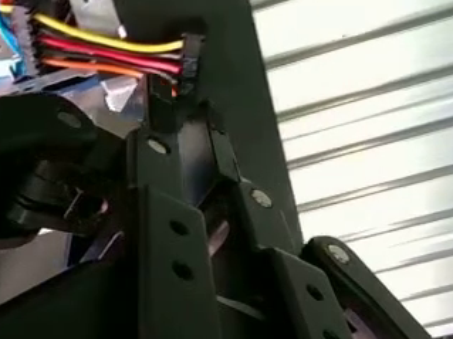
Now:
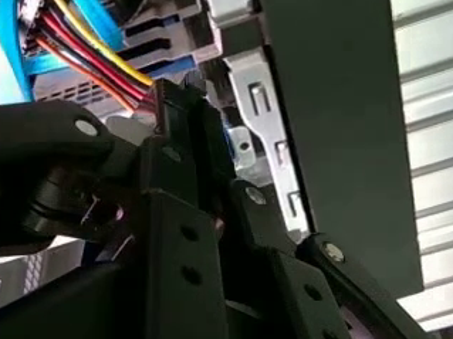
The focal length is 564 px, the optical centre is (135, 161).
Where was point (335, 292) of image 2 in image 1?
on the gripper
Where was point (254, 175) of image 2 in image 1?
hidden
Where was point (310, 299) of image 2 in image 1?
on the gripper
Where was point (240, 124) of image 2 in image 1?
hidden
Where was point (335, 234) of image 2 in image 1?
hidden
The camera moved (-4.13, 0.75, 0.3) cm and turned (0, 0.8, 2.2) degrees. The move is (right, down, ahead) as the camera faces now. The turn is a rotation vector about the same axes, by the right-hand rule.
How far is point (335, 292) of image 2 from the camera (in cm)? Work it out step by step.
Match in image 1: it moves with the camera, so can't triangulate
Depth ≈ 11.3 cm
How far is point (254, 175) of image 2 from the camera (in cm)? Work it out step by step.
Match in image 1: hidden, so can't triangulate
Depth ≈ 21.1 cm
